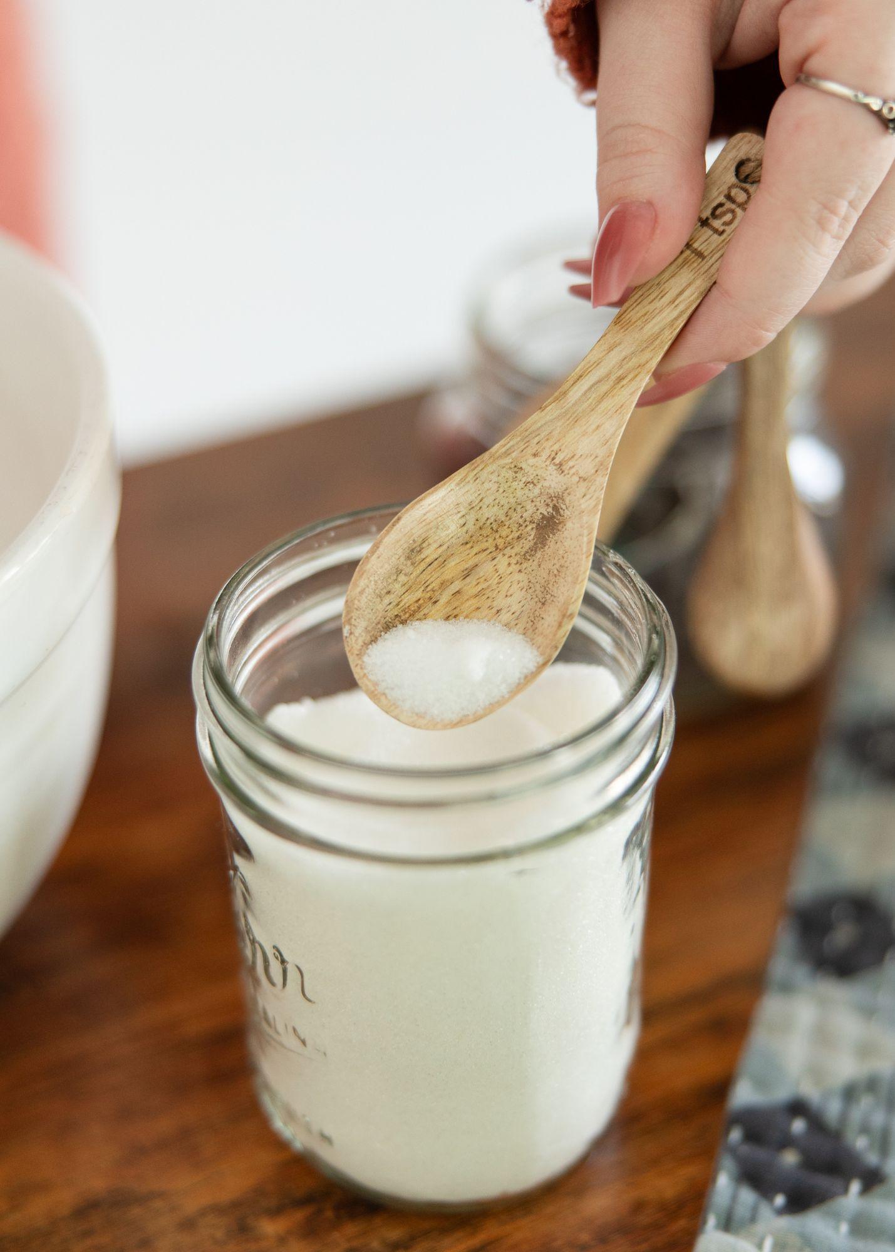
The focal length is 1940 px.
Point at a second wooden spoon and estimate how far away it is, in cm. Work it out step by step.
Position in the image: (763, 554)
Edge pixels: (761, 695), (778, 334)
Size in pixels = √((778 - 761)² + (695 - 334)²) = 361 px
Physical size ≈ 7.2 cm
Distance = focal length × physical size / size in pixels = 1940 × 7.2 / 361 = 38.7 cm
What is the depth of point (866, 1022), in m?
0.337
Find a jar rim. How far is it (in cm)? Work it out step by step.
Position in the image: (265, 733)
Edge pixels: (197, 670), (671, 681)
Size in pixels = √((671 - 197)² + (681 - 670)²) = 474 px
Physical size ≈ 6.9 cm
Distance = focal length × physical size / size in pixels = 1940 × 6.9 / 474 = 28.2 cm
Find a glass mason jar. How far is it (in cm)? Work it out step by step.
Position in the image: (430, 895)
Edge pixels: (360, 514), (490, 1200)
Size in pixels = √((490 - 360)² + (1200 - 514)²) = 698 px
Physical size ≈ 10.5 cm
Distance = focal length × physical size / size in pixels = 1940 × 10.5 / 698 = 29.2 cm
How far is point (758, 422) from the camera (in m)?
0.364
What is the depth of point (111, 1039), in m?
0.343
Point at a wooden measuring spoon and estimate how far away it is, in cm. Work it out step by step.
Position in the image: (538, 474)
Edge pixels: (377, 700), (758, 139)
Size in pixels = √((758 - 377)² + (700 - 139)²) = 678 px
Physical size ≈ 10.4 cm
Distance = focal length × physical size / size in pixels = 1940 × 10.4 / 678 = 29.8 cm
